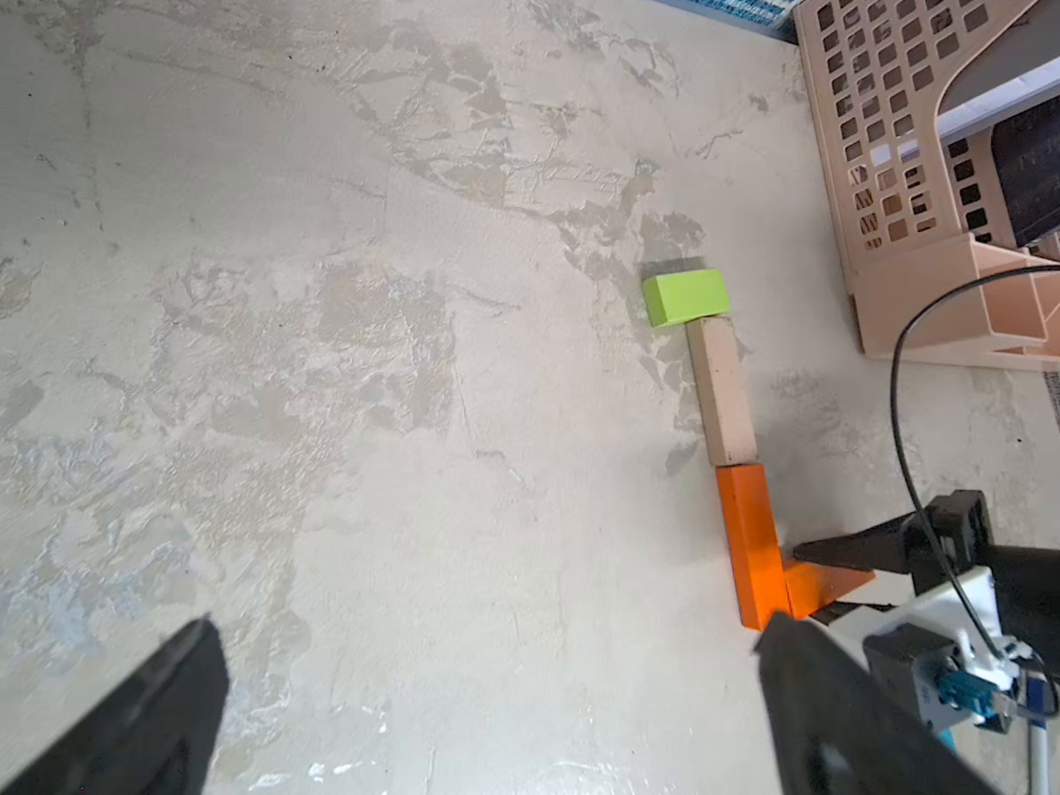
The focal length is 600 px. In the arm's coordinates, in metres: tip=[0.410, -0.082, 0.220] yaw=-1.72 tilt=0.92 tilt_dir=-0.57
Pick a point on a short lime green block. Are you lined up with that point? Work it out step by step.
Short lime green block: pixel (681, 296)
Where the gripper would land if it went straight down: (302, 583)
Gap right in the image ≈ 0.215 m
Gap up in the image ≈ 0.154 m
Image right, in the arm's axes = (cos(yaw), sin(yaw)) = (cos(-1.72), sin(-1.72)) = (-0.149, -0.989)
Image up, in the arm's axes = (-sin(yaw), cos(yaw)) = (0.989, -0.149)
Move = gap right × image right + gap up × image up = 0.215 × (-0.149, -0.989) + 0.154 × (0.989, -0.149) = (0.120, -0.236) m
Target = tip + move = (0.410, -0.082) + (0.120, -0.236) = (0.530, -0.318) m
Distance to move = √(0.120² + (-0.236)²) = 0.265 m
Lined up (within 0.02 m)? 0.265 ≥ 0.02, so no
